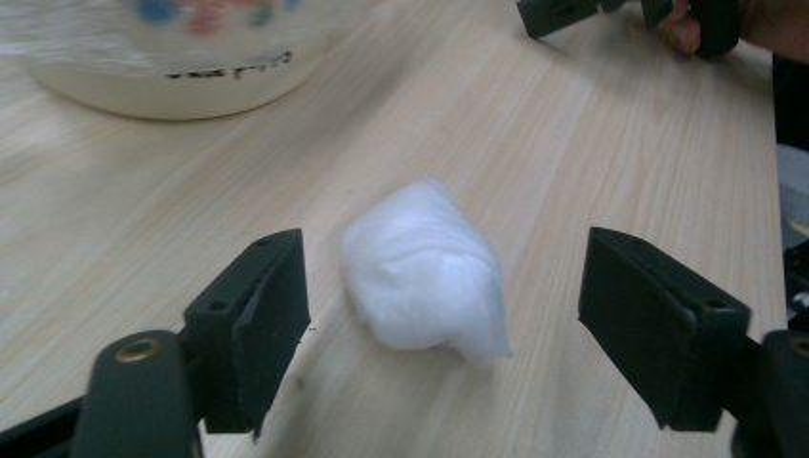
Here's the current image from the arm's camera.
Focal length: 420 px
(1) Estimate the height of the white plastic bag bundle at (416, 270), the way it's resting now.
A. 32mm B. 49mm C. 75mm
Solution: A
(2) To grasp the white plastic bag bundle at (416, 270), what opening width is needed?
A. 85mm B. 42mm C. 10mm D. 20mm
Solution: B
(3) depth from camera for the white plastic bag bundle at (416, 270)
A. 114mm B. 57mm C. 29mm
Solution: A
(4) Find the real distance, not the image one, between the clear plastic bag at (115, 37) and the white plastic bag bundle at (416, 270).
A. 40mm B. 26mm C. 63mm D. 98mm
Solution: D
